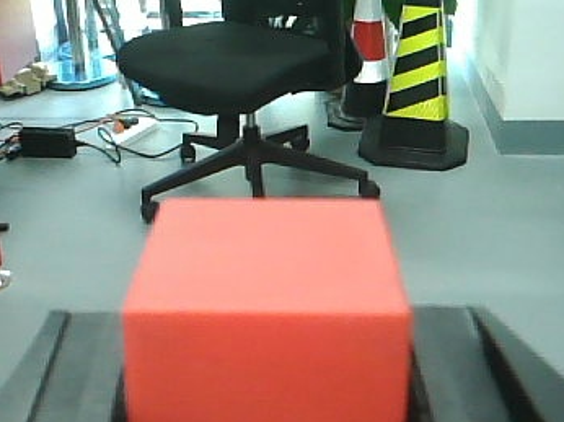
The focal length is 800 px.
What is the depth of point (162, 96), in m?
1.96
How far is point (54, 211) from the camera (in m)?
2.27
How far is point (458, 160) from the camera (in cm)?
237.8
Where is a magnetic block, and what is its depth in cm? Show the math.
Position in the image: (269, 364)
Edges: (125, 365), (410, 371)
Span in pixels = √((410 - 125)² + (371 - 365)²) = 285 px
True span ≈ 3.1 cm
Depth = focal length · true span / span in pixels = 800 · 3.1 / 285 = 8.7 cm
